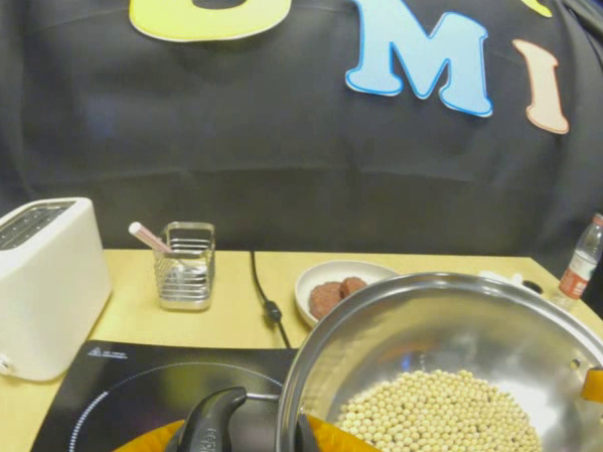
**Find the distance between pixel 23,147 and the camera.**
Pixel 23,147 sits about 0.457 metres away.

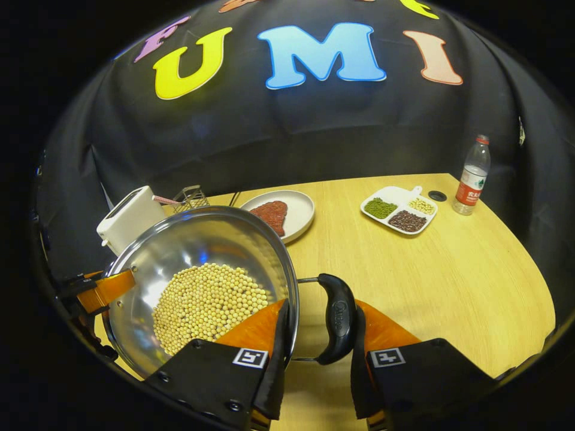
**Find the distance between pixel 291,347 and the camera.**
Pixel 291,347 sits about 0.085 metres away.

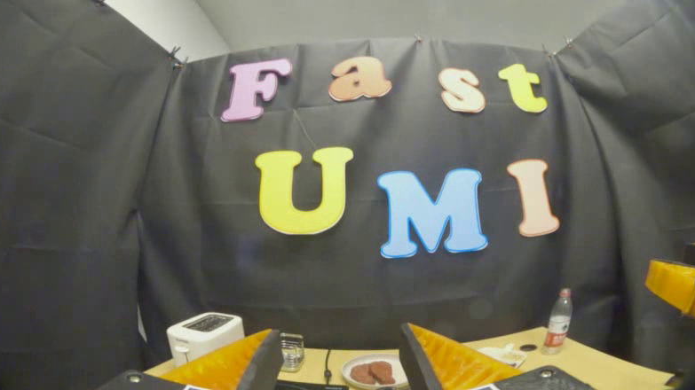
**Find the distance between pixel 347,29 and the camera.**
Pixel 347,29 sits about 2.393 metres away.

